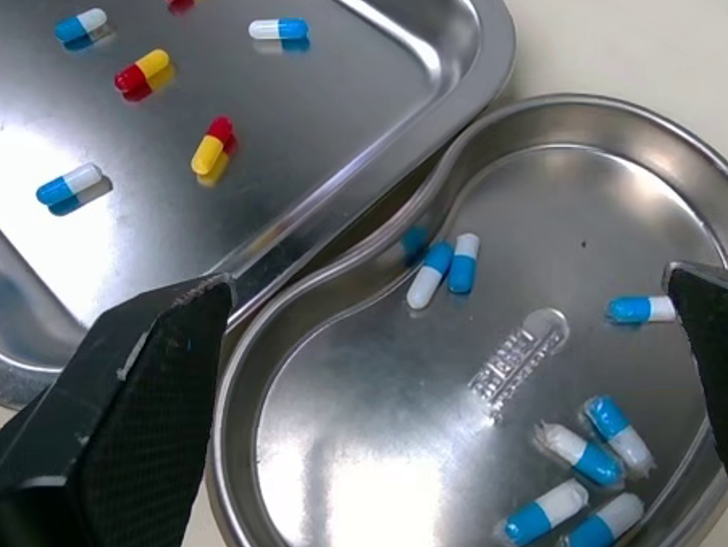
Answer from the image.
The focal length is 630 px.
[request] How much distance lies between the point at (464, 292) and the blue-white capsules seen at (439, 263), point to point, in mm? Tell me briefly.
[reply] Looks like 11 millimetres.
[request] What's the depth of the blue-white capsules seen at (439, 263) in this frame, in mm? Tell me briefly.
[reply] I'd estimate 191 millimetres.
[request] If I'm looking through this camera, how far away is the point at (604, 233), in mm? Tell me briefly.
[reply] Its depth is about 197 millimetres.
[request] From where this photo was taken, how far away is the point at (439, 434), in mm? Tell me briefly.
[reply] I'd estimate 175 millimetres.
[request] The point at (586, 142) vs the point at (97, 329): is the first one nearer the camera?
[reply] Nope.
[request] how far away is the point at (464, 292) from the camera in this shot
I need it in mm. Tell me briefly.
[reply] I'd say 191 millimetres.
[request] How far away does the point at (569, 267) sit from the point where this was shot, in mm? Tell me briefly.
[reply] Roughly 194 millimetres from the viewpoint.
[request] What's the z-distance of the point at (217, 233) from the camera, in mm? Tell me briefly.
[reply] The camera is 209 millimetres from the point at (217, 233).
